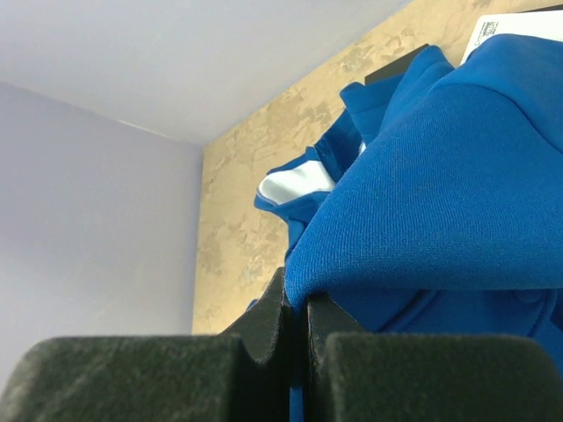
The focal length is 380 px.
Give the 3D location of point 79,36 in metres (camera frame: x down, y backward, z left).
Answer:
(-0.293, -0.654, 0.338)

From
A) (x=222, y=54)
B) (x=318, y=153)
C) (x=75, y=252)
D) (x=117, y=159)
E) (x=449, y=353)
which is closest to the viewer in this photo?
(x=449, y=353)

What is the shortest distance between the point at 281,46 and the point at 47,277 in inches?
24.32

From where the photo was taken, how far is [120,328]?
31.91 inches

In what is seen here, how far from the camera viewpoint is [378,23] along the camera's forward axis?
584 millimetres

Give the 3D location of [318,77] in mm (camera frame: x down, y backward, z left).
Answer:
(-237, -678, -67)

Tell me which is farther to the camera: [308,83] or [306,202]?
[308,83]

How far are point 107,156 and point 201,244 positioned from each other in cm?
29.4

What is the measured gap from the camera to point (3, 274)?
71.0 cm

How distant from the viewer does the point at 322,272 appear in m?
0.121

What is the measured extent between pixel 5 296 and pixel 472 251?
81.0 cm

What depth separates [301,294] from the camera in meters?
0.114

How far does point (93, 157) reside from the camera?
0.868 meters

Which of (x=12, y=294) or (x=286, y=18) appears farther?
(x=12, y=294)

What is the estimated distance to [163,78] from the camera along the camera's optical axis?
2.427 feet

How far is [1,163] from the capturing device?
0.753m

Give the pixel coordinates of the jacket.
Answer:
(484, 176)

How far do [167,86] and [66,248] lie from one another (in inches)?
15.10
